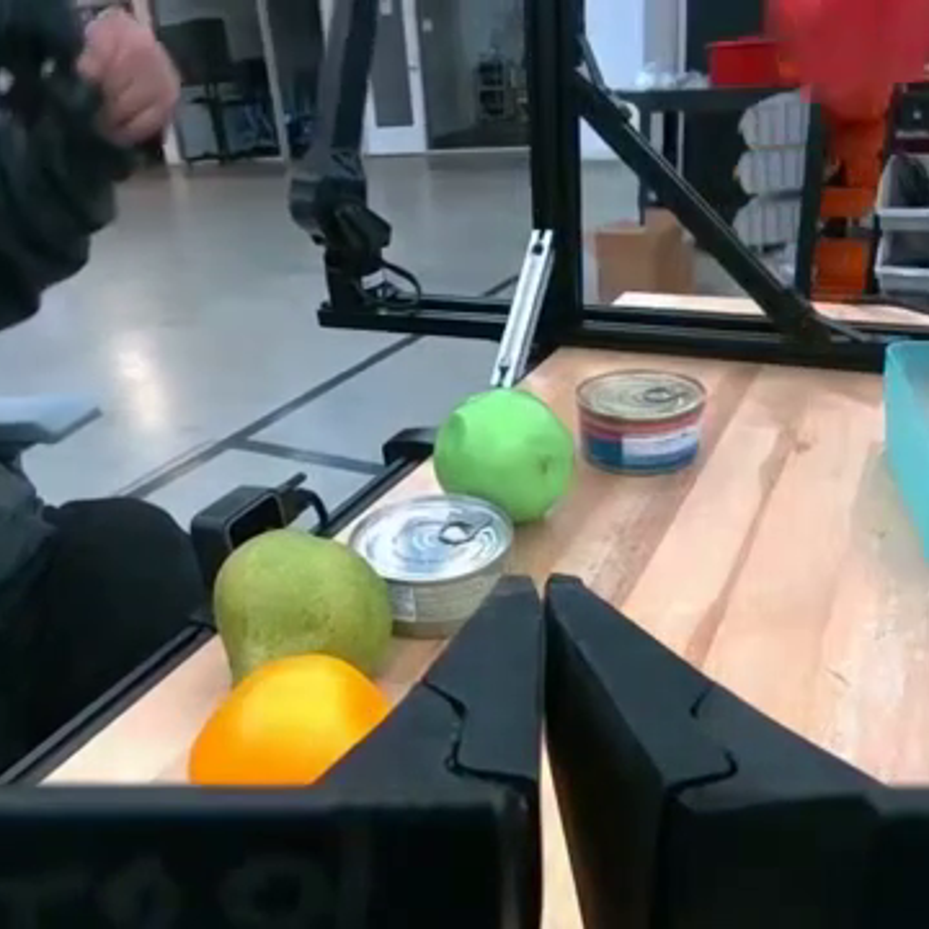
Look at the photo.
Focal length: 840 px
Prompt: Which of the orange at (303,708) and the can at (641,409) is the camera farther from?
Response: the can

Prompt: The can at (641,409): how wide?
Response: 78 mm

